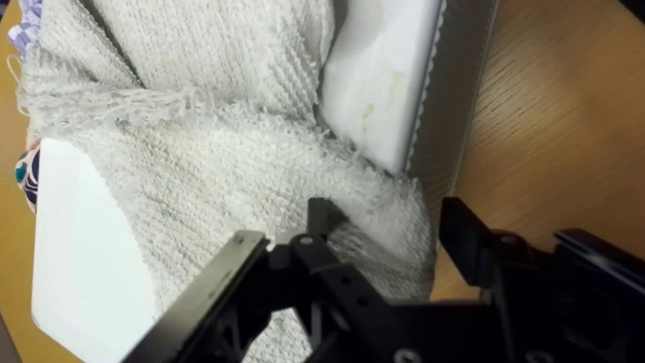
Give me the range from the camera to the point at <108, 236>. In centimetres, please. Approx. 24.5 cm
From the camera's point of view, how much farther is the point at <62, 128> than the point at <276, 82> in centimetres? Approx. 7.4 cm
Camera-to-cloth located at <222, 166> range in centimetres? Approx. 19.2 cm
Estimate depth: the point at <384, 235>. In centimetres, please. Approx. 16.4 cm
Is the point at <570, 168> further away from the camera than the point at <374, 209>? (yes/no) Yes
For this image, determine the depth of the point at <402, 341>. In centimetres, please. Approx. 7.3 cm
